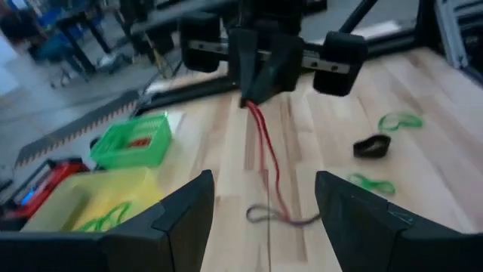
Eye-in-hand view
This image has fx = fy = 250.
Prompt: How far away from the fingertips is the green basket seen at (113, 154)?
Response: ~0.446 m

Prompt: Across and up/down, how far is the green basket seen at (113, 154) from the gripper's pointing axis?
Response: 0.263 m left, 0.135 m down

